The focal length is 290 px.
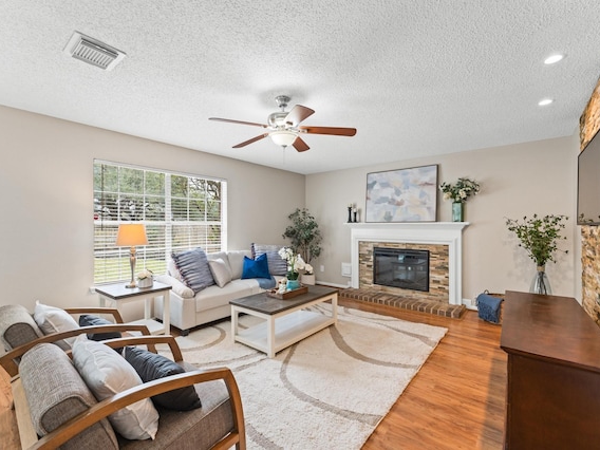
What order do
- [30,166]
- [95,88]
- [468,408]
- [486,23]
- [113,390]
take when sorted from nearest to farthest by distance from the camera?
[113,390] < [486,23] < [468,408] < [95,88] < [30,166]

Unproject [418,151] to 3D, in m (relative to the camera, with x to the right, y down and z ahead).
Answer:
(1.91, -1.18, 4.54)

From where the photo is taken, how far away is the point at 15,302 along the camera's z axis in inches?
118

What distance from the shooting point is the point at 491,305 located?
370 centimetres

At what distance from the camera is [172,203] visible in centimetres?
439

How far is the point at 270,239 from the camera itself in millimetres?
5814

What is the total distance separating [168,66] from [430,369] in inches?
131

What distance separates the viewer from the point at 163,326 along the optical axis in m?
3.36

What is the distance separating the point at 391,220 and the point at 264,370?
3522 millimetres

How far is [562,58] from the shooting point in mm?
1968

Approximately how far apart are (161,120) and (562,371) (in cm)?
388

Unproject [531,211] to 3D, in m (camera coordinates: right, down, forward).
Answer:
(3.29, -0.19, 3.96)

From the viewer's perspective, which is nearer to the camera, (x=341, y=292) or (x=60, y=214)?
(x=60, y=214)

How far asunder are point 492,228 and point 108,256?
17.6 ft

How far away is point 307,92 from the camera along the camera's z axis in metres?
2.54

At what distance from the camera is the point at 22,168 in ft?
9.97

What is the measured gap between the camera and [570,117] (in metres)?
3.05

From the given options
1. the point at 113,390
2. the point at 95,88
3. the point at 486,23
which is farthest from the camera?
the point at 95,88

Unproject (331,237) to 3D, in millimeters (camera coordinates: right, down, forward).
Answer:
(686, 263, 6192)

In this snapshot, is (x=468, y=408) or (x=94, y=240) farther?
(x=94, y=240)

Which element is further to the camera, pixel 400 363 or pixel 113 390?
pixel 400 363

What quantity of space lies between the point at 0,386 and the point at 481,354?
4.34 metres

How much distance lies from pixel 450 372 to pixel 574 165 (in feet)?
10.4
